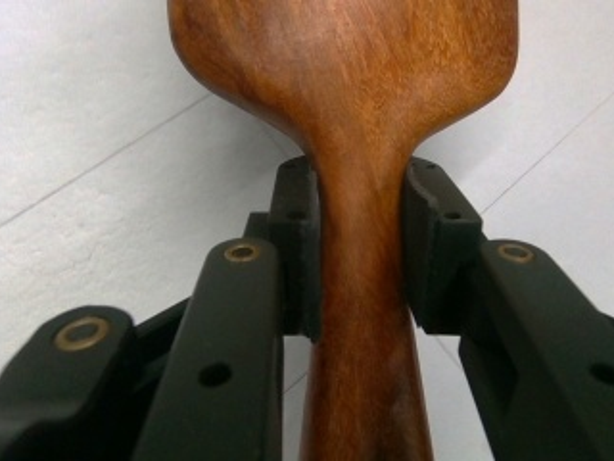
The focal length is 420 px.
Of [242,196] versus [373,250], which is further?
[242,196]

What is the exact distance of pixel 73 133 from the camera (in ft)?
0.454

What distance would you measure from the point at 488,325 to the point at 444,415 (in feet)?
0.248

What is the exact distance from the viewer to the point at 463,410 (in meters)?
0.134

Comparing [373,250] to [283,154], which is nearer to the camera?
[373,250]

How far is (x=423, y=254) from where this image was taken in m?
0.083

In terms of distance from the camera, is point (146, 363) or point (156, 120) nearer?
point (146, 363)

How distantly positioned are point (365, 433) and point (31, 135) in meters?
0.134

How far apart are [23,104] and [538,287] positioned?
156mm

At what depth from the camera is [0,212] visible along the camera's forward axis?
0.131 meters

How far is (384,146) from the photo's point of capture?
9.4 centimetres

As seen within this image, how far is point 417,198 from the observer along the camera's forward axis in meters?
0.088

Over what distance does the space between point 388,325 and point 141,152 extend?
0.326 feet

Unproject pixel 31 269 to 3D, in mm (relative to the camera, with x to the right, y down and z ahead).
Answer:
(-82, 12, 129)

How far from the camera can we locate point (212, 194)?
13.9cm

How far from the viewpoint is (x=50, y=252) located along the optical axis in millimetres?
130

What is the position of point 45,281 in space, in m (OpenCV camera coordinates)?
(-0.078, 0.015, 0.128)

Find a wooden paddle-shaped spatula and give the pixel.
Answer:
(352, 123)
